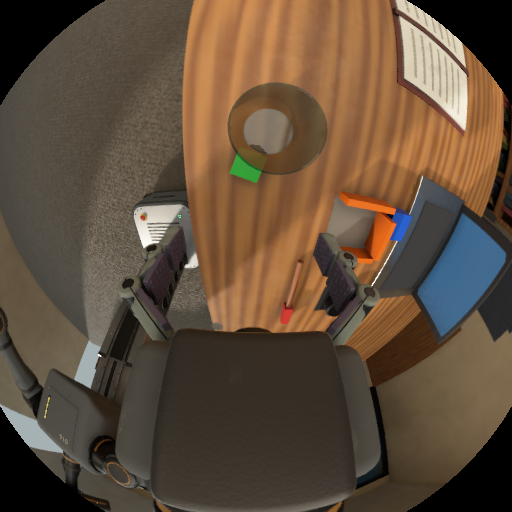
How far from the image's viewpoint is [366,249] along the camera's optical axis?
0.349m

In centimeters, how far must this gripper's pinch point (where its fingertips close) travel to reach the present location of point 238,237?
20.3

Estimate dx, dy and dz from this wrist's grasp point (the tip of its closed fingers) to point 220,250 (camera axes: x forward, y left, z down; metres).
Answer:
(0.219, 0.068, 0.002)

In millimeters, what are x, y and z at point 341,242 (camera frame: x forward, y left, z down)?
(344, -178, -28)

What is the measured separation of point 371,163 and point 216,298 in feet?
1.530

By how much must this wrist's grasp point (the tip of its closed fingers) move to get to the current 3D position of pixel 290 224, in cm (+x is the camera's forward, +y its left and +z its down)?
(18.2, -6.8, -4.5)

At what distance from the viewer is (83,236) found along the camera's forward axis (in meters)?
1.165

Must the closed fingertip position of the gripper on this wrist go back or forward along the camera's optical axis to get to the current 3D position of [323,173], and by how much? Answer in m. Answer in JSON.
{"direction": "forward", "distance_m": 0.120}

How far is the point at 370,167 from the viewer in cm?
24.4

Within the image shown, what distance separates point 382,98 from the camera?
159 mm

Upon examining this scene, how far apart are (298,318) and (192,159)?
0.503 meters

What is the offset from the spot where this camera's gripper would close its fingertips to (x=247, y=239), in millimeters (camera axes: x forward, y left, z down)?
(203, 12, -19)

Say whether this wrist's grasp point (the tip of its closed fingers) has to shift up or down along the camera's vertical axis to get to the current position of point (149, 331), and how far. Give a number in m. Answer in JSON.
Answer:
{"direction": "down", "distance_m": 0.048}

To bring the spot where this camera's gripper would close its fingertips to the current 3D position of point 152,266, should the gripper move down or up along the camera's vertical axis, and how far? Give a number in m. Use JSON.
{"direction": "down", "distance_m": 0.019}

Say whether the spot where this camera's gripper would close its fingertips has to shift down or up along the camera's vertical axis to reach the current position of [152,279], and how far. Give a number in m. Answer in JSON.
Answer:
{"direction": "down", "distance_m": 0.026}

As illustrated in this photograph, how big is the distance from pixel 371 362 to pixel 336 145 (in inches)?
159.30

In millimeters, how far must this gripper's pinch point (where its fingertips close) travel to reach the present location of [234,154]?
179

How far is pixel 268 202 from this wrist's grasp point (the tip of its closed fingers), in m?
0.176

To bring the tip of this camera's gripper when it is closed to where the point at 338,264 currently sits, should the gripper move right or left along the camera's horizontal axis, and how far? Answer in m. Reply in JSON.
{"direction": "right", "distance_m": 0.056}

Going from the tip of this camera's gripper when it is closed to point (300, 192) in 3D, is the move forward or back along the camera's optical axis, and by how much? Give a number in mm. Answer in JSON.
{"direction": "forward", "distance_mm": 143}
